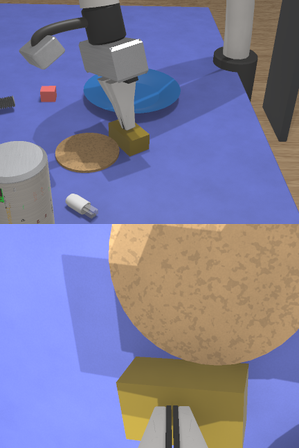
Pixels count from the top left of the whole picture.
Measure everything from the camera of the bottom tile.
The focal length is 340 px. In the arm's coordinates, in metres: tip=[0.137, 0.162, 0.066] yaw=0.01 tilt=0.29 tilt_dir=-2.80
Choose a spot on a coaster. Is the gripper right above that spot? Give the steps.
Coaster: at (217, 271)
Where the gripper would land: (173, 415)
Error right in the picture ≈ 0.014 m
Error up in the picture ≈ 0.063 m
Picture right, in the arm's axes = (cos(yaw), sin(yaw)) = (cos(0.01), sin(0.01)) = (1.000, 0.010)
Picture up, in the arm's axes = (-sin(yaw), cos(yaw)) = (-0.010, 1.000)
Move = error right · picture right + error up · picture up = 0.014 · (1.000, 0.010) + 0.063 · (-0.010, 1.000) = (0.013, 0.063) m
Target = tip + move = (0.137, 0.162) + (0.013, 0.063) = (0.150, 0.225) m
Length of the move = √(0.013² + 0.063²) = 0.064 m
Lined up (within 0.02 m)? 0.064 ≥ 0.02, so no
